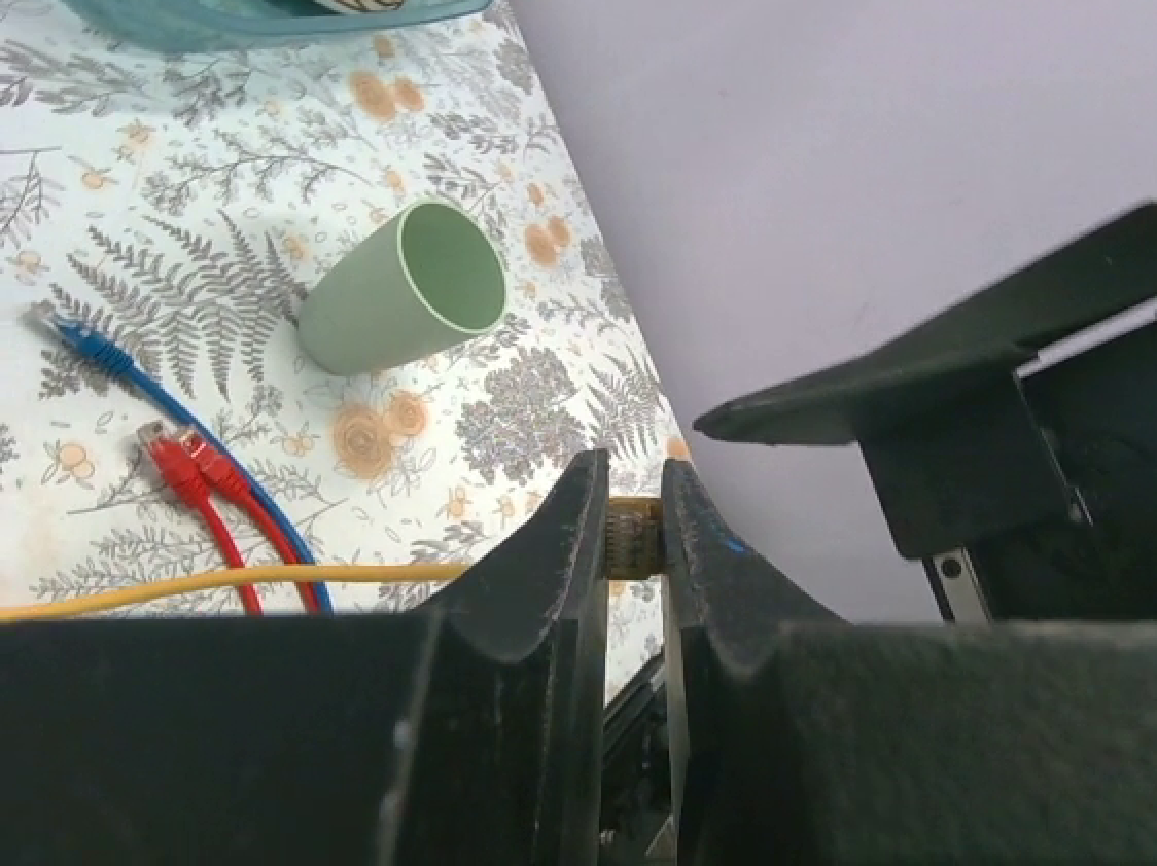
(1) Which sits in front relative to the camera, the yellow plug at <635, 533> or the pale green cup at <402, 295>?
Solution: yellow plug
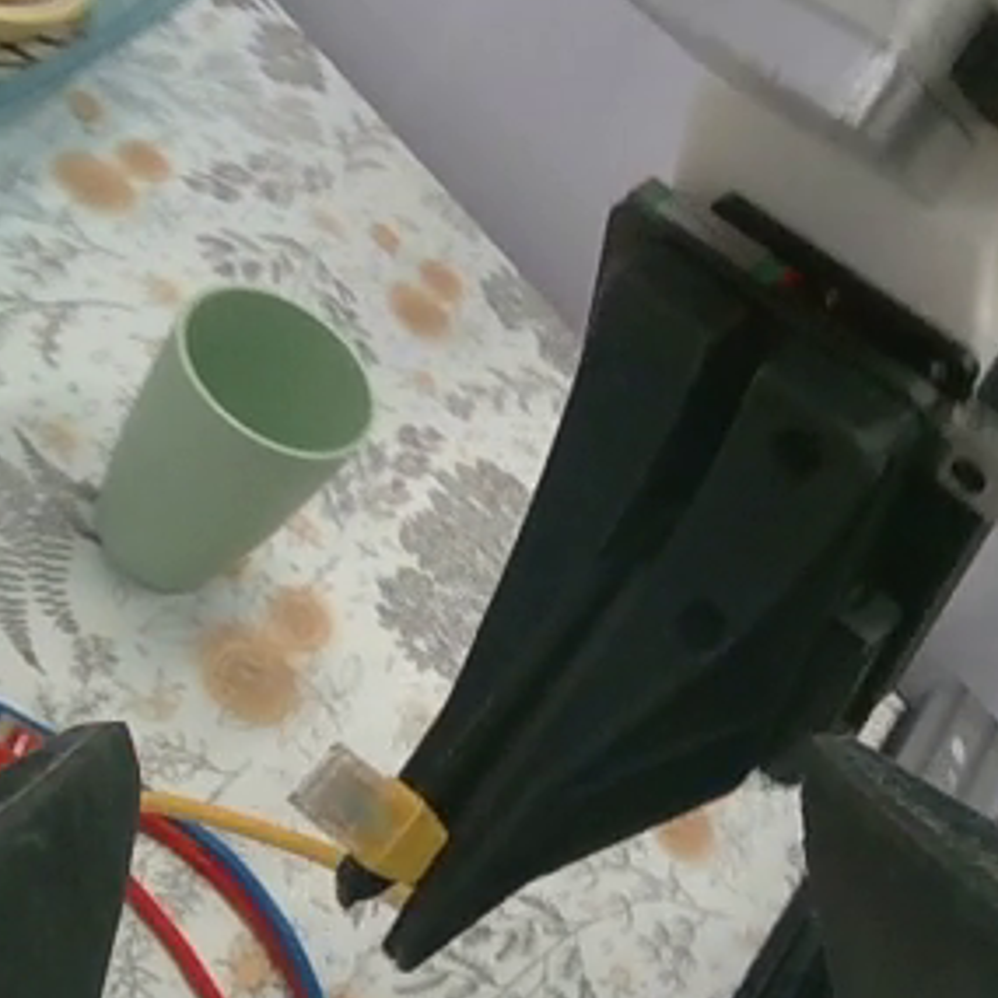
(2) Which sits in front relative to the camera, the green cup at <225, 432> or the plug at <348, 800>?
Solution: plug
